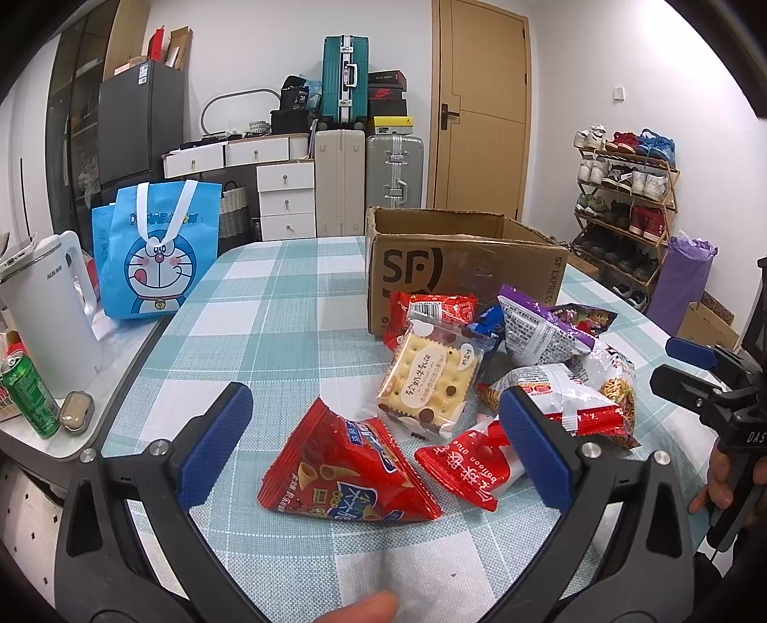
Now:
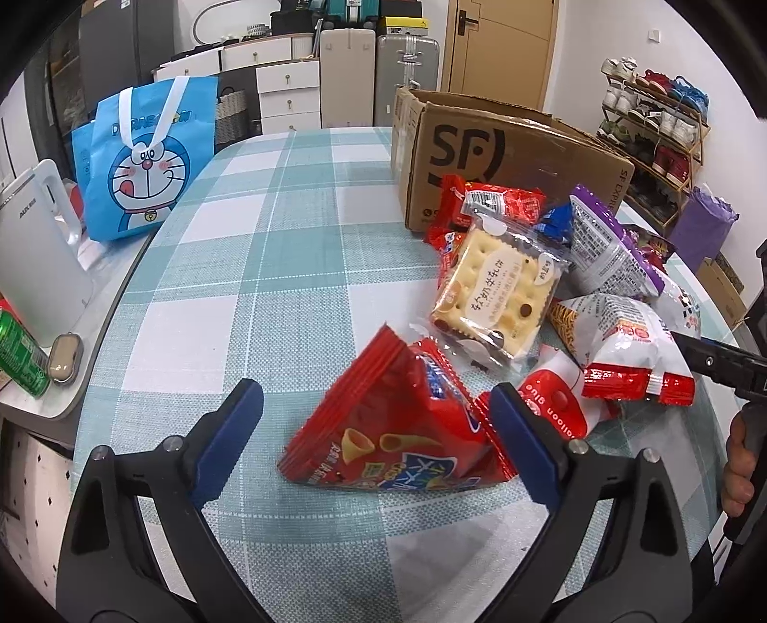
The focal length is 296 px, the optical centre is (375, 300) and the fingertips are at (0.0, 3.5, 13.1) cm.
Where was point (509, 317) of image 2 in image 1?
[437, 397]
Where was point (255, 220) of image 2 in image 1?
[251, 323]
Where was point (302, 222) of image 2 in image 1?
[288, 327]
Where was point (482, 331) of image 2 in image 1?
[416, 410]
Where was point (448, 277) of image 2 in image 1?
[389, 372]
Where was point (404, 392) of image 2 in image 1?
[329, 436]
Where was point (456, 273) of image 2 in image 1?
[394, 369]
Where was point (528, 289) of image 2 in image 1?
[453, 374]
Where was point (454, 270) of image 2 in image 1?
[392, 366]
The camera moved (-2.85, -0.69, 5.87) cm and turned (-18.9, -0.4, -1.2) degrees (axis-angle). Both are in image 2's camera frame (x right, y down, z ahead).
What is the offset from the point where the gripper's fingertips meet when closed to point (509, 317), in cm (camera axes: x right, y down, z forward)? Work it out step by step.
In image 1: (437, 397)
Lens distortion: too large to triangulate
Estimated depth ≈ 14.4 cm
Right of the camera ≈ 7.1 cm
Down from the camera ≈ 0.9 cm
Offset = (right, down, depth) - fingertips = (7.1, 0.9, 14.4) - (0.0, 3.5, 13.1) = (7.1, -2.6, 1.3) cm
Between the fingers? no
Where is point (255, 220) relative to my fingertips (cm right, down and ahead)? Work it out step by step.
In image 1: (251, 323)
Lens distortion: small
Corrected for the turn = (251, 323) rotated by (18.9, 0.4, 1.2) degrees = (250, 221)
Shift in x = 250 - 255 = -5 px, too small to triangulate
Estimated depth ≈ 25.3 cm
Right of the camera ≈ -11.2 cm
Down from the camera ≈ -7.5 cm
Offset = (right, down, depth) - fingertips = (-11.2, -7.5, 25.3) - (0.0, 3.5, 13.1) = (-11.2, -11.0, 12.2) cm
Between the fingers? no
